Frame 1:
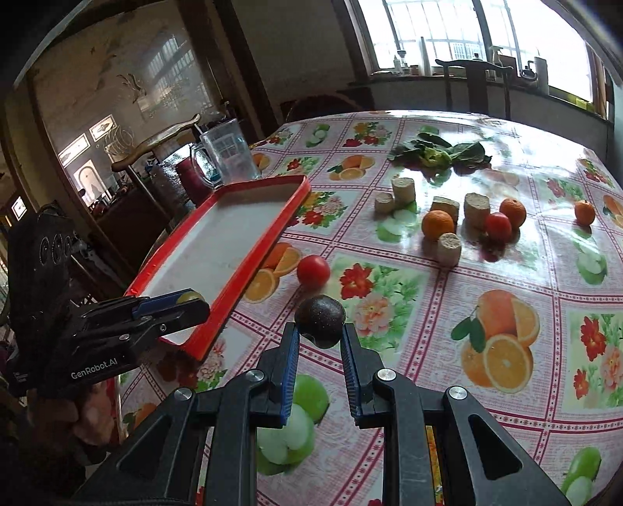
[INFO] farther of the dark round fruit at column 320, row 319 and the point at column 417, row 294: The point at column 417, row 294.
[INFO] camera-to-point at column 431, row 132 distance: 376 mm.
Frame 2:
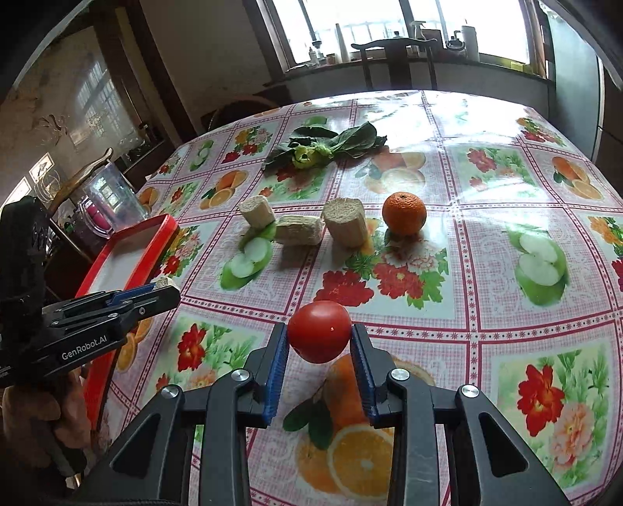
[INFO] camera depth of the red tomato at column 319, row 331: 107 mm.
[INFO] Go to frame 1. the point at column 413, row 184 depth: 267 mm.
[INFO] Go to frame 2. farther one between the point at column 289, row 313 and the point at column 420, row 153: The point at column 420, row 153.
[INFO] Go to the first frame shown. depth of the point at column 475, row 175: 284 mm.
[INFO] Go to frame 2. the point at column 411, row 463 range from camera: 40 mm.
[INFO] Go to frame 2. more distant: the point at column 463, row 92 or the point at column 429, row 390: The point at column 463, row 92.
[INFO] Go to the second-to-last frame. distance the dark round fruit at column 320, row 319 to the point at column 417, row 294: 116 mm.
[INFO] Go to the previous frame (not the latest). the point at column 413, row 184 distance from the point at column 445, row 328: 183 mm.
